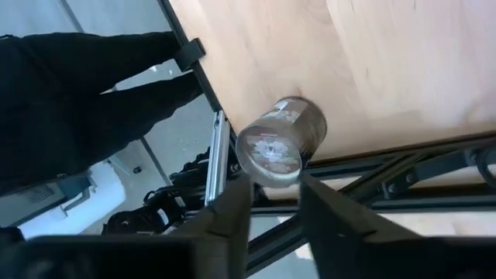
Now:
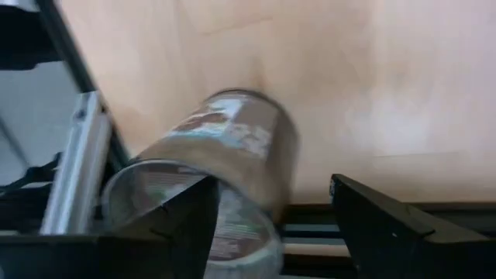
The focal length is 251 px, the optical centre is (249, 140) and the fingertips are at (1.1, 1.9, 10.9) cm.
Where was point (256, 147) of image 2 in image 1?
[290, 118]
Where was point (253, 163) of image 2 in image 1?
[287, 124]
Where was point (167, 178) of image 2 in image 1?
[255, 138]
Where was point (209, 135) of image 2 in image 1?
[271, 116]
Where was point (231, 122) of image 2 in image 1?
[281, 110]
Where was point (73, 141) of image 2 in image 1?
[214, 137]
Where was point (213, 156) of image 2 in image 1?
[272, 122]
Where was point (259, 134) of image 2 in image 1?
[293, 113]
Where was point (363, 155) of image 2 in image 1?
[363, 121]
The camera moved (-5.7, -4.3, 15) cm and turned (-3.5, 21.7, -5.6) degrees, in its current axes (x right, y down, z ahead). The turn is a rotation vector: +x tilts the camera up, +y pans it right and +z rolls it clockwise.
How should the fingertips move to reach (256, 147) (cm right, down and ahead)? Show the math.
Same point in image 1: (290, 118)
Lens distortion: small
With the camera's turn undone = (290, 118) rotated by (3.5, -21.7, 5.6) degrees = (197, 101)
Disparity in x = 197 - 256 = -59 px
Pixels from centre = 197 - 249 = -52 px
Depth = (focal length * move right - pixels from centre * move ahead) / disparity = (251 * (-5.7) - (-52) * 15) / (-59) = (-1430.7 - (-780)) / (-59) = -650.7 / (-59) = 11.0 cm
Right of the camera = (x - centre x) * depth / focal length = (256 - 249) * 11.0 / 251 = 0.3 cm
Down from the camera = (y - centre y) * depth / focal length = (147 - 140) * 11.0 / 251 = 0.3 cm
Offset = (right, down, depth) - fingertips = (0.3, 0.3, 11.0) - (1.1, 1.9, 10.9) = (-0.8, -1.6, 0.1) cm
Between the fingers? maybe
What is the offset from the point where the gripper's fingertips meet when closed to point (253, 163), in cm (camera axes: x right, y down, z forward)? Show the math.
Same point in image 1: (287, 124)
Lens distortion: small
With the camera's turn undone = (287, 124) rotated by (3.5, -21.7, 5.6) degrees = (193, 107)
Disparity in x = 193 - 253 = -60 px
Pixels from centre = 193 - 249 = -56 px
Depth = (focal length * move right - pixels from centre * move ahead) / disparity = (251 * (-5.7) - (-56) * 15) / (-60) = (-1430.7 - (-840)) / (-60) = -590.7 / (-60) = 9.8 cm
Right of the camera = (x - centre x) * depth / focal length = (253 - 249) * 9.8 / 251 = 0.2 cm
Down from the camera = (y - centre y) * depth / focal length = (163 - 140) * 9.8 / 251 = 0.9 cm
Offset = (right, down, depth) - fingertips = (0.2, 0.9, 9.8) - (1.1, 1.9, 10.9) = (-0.9, -1.0, -1.1) cm
Between the fingers? maybe
